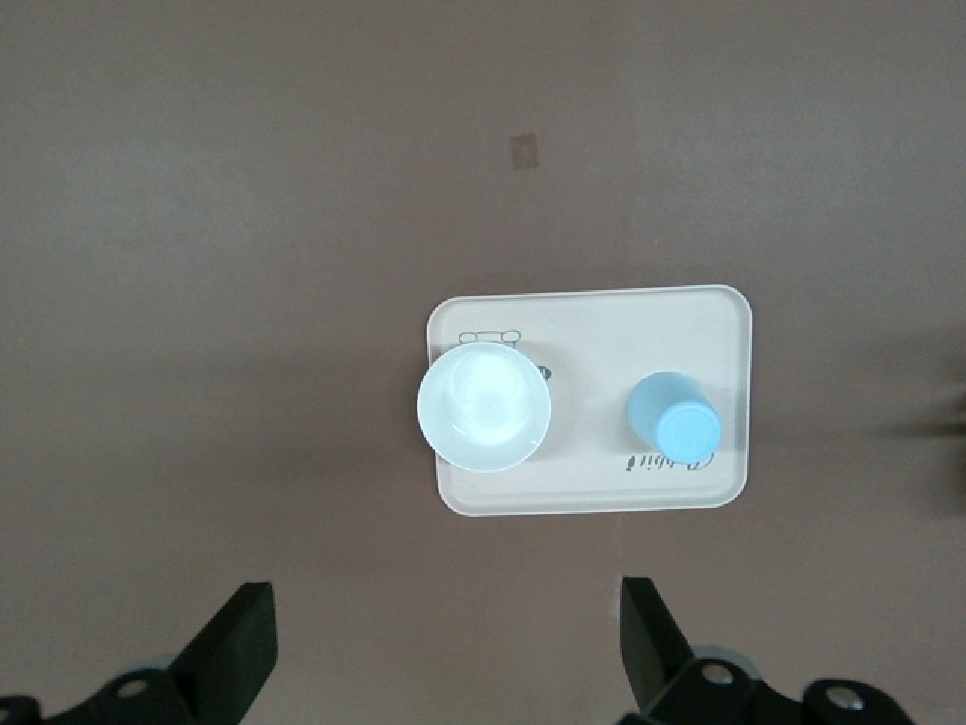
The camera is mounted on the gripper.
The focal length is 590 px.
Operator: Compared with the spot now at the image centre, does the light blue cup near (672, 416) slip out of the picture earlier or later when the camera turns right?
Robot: Later.
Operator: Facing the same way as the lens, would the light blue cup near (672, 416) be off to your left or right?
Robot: Right.
